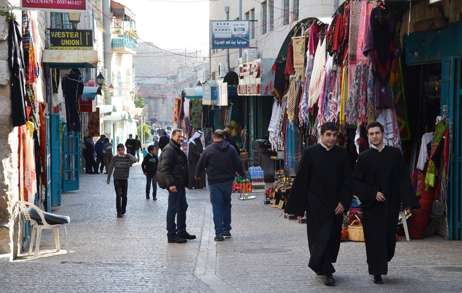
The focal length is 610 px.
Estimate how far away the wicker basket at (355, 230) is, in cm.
925.8
